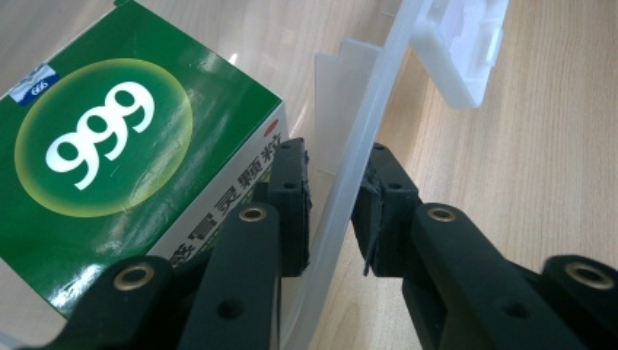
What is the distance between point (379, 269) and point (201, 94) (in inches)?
3.03

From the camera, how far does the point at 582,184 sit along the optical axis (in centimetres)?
17.6

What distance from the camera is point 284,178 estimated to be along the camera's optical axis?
0.085 m

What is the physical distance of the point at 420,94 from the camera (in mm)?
196

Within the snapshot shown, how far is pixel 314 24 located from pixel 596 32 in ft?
0.622

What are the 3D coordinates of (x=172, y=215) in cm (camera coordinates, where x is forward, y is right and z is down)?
(9.1, -3.9, 1.1)

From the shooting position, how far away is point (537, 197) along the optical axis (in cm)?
17.4

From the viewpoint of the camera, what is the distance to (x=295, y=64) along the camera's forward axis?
0.666ft

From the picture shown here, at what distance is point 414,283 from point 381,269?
11 mm

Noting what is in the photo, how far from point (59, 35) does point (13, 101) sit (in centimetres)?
14.9

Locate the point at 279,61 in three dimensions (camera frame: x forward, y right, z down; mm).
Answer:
(204, -19, -73)

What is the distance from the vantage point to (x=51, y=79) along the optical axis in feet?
0.342

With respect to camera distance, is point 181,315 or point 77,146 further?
point 77,146

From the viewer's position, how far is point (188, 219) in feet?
0.314

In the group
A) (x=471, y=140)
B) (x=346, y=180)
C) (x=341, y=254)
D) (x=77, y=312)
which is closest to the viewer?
(x=77, y=312)

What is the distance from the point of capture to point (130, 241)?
89 mm

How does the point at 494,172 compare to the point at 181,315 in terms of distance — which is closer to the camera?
the point at 181,315

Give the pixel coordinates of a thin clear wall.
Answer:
[343,197]
